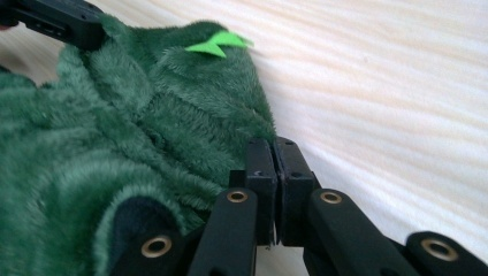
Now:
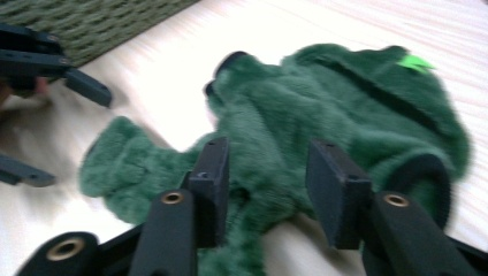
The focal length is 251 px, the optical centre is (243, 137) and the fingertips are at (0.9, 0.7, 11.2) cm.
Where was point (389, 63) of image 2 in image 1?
[173, 50]
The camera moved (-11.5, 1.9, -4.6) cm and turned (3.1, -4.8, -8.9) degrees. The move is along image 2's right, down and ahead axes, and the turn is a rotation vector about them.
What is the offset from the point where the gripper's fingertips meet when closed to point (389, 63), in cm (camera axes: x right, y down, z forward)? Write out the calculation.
Same point in image 1: (173, 50)
Lens distortion: small
With the camera's turn undone = (173, 50) rotated by (-3.1, 4.8, 8.9) degrees = (209, 58)
Parallax in x = 209 - 389 = -180 px
Pixels from centre = 209 - 243 = -34 px
Depth = (focal length * move right - pixels from centre * move ahead) / parallax = (251 * (-11.5) - (-34) * (-4.6)) / (-180) = (-2886.5 - 156.4) / (-180) = -3042.9 / (-180) = 16.9 cm
Right of the camera = (x - centre x) * depth / focal length = (389 - 243) * 16.9 / 251 = 9.8 cm
Down from the camera = (y - centre y) * depth / focal length = (63 - 137) * 16.9 / 251 = -5.0 cm
From the fingertips = (right, down, depth) - fingertips = (9.8, -5.0, 16.9) - (0.9, 0.7, 11.2) = (8.9, -5.7, 5.7) cm
If I closed now, would that point be between the fingertips? no
